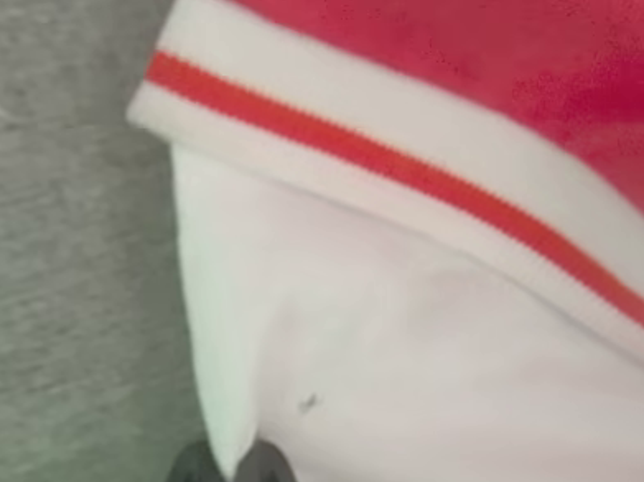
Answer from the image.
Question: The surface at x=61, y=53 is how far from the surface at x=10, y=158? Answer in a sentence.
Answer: Measured point to point, the surface at x=10, y=158 and the surface at x=61, y=53 are 1.5 centimetres apart.

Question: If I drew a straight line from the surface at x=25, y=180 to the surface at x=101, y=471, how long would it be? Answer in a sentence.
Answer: The estimated distance from the surface at x=101, y=471 to the surface at x=25, y=180 is 3.7 centimetres.

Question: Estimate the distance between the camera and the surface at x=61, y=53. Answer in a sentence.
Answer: Along the camera's viewing axis, the surface at x=61, y=53 is 10.1 centimetres out.

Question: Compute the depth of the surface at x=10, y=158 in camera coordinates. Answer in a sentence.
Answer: In this image, the depth of the surface at x=10, y=158 is roughly 9.7 centimetres.

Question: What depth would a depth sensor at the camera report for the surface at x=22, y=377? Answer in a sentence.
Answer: The estimated depth of the surface at x=22, y=377 from the camera is 9.3 centimetres.

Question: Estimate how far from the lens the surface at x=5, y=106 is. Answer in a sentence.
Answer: The surface at x=5, y=106 lies at roughly 9.7 centimetres from the camera.

